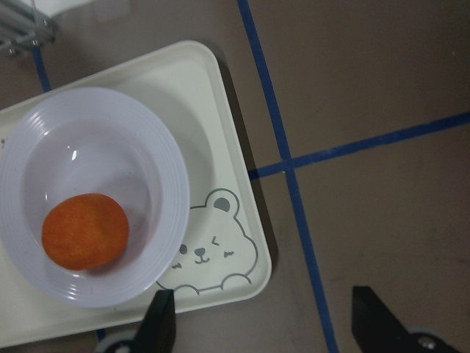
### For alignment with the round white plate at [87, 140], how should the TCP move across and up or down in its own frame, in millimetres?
169 mm to the left and 73 mm up

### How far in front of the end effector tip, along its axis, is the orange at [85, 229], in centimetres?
about 15.3 cm

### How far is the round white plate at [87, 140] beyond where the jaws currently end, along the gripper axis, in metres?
about 0.206 m

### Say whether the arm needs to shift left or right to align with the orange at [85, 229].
left

